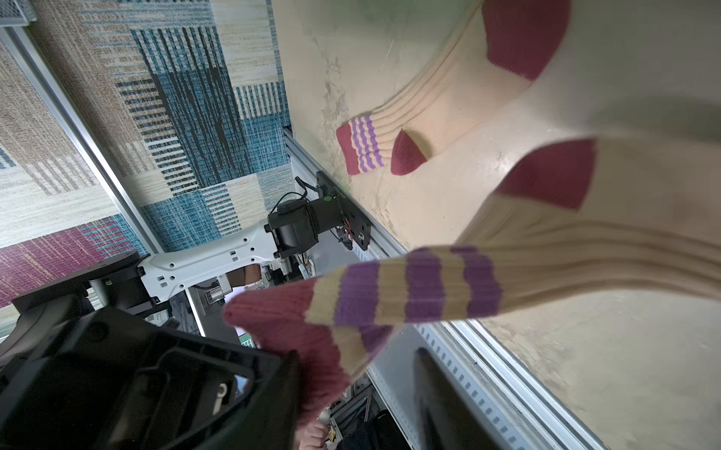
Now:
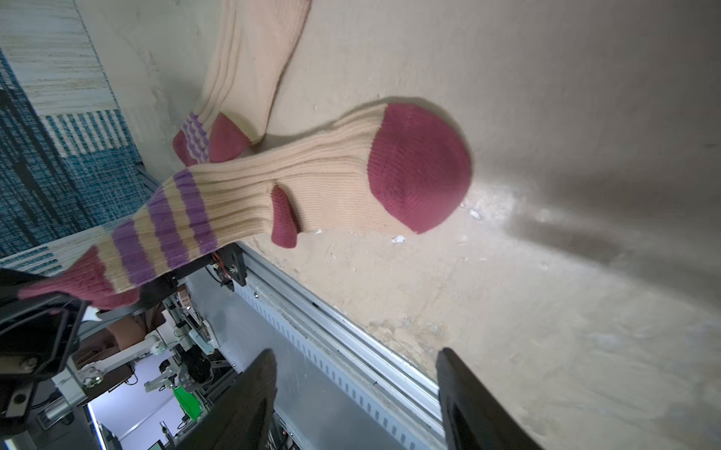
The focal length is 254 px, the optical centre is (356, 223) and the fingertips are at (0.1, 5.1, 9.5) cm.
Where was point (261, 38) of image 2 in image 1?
[471, 96]
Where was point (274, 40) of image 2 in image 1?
[486, 103]
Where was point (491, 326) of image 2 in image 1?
[624, 367]
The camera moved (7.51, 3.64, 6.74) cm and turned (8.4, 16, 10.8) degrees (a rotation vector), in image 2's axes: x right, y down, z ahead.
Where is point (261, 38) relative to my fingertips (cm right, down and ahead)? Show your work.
Match in image 1: (471, 96)
Lens distortion: small
Corrected for the turn = (471, 96) rotated by (-8.4, -16, -10.8) degrees = (371, 136)
Disparity in x = 371 - 261 = 110 px
Pixels from centre = 371 - 356 = 15 px
Depth = (focal length · move right - pixels from centre · move ahead) / disparity = (254 · 7.51 - 15 · 6.74) / 110 = (1907.54 - 101.1) / 110 = 1806.44 / 110 = 16.4 cm
Right of the camera ≈ -6.2 cm
Down from the camera ≈ -11.1 cm
Offset = (right, down, depth) - fingertips = (-6.2, -11.1, 16.4) - (0.1, 5.1, 9.5) = (-6.3, -16.2, 6.9) cm
Between the fingers? no
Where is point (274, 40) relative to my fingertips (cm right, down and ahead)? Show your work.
Match in image 1: (486, 103)
Lens distortion: small
Corrected for the turn = (486, 103) rotated by (-8.4, -16, -10.8) degrees = (384, 141)
Disparity in x = 384 - 274 = 110 px
Pixels from centre = 384 - 356 = 28 px
Depth = (focal length · move right - pixels from centre · move ahead) / disparity = (254 · 7.51 - 28 · 6.74) / 110 = (1907.54 - 188.72) / 110 = 1718.82 / 110 = 15.6 cm
Right of the camera ≈ -5.0 cm
Down from the camera ≈ -10.5 cm
Offset = (right, down, depth) - fingertips = (-5.0, -10.5, 15.6) - (0.1, 5.1, 9.5) = (-5.1, -15.6, 6.1) cm
Between the fingers? no
